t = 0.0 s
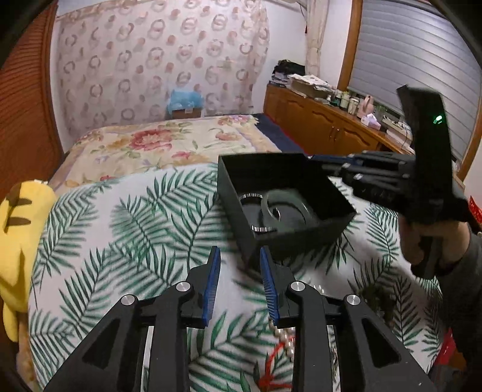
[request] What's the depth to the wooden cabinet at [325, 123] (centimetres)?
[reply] 135.1
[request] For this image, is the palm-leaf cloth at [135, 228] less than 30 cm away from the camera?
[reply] yes
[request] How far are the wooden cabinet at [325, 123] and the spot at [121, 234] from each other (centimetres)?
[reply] 162.5
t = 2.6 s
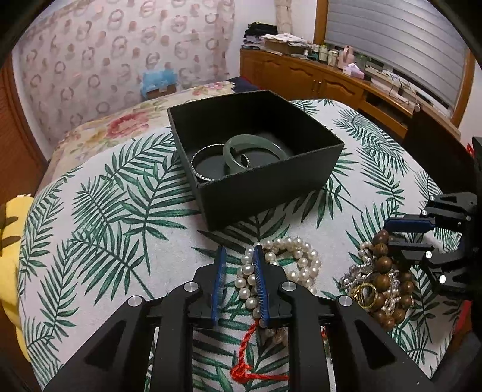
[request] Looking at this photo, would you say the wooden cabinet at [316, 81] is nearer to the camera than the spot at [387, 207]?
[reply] no
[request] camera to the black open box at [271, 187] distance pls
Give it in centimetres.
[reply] 13.5
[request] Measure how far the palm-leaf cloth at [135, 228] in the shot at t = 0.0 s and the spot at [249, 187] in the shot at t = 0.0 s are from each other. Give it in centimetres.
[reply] 16.1
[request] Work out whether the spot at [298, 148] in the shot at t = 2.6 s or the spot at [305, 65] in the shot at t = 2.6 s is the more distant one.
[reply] spot at [305, 65] in the shot at t = 2.6 s
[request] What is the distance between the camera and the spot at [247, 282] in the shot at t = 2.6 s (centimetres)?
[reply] 12.3
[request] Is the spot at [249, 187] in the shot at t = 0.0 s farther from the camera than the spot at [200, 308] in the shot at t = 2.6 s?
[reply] yes
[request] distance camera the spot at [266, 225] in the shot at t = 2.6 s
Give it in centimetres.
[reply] 15.3
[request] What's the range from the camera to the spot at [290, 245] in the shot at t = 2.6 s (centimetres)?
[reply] 13.6
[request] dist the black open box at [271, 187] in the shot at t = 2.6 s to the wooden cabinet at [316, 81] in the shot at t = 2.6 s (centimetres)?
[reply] 147.0
